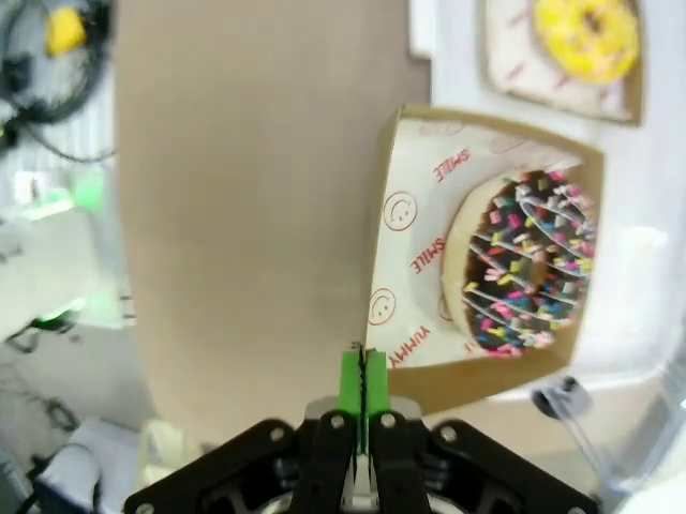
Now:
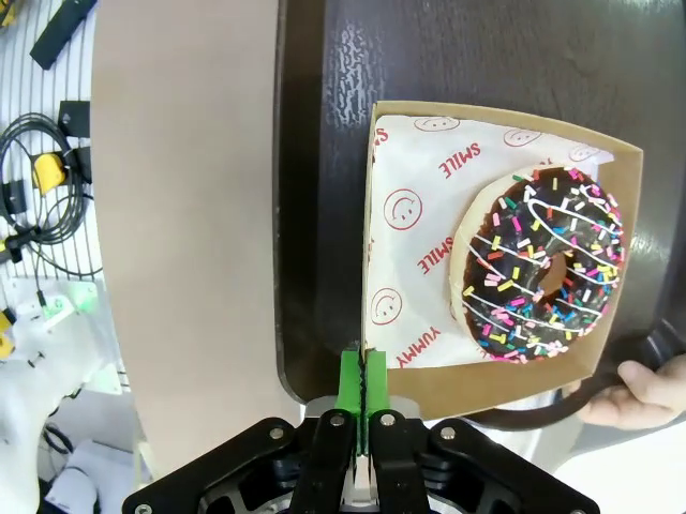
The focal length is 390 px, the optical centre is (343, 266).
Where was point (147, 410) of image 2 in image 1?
[150, 328]
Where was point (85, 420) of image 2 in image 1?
[92, 394]
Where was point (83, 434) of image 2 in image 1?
[89, 409]
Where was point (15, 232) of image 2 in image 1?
[16, 114]
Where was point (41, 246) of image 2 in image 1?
[44, 130]
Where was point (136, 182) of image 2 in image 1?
out of view
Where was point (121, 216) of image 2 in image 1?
[156, 19]
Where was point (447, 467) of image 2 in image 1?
on the gripper
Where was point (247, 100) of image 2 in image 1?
out of view
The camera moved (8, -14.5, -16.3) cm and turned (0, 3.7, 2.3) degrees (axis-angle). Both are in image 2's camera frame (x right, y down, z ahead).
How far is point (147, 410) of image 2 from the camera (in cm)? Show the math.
Match in image 1: (150, 328)
Lens distortion: too large to triangulate
Depth by eye ≈ 50.2 cm
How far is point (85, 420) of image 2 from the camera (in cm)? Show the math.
Match in image 1: (92, 394)
Lens distortion: too large to triangulate
Depth by eye ≈ 158.3 cm
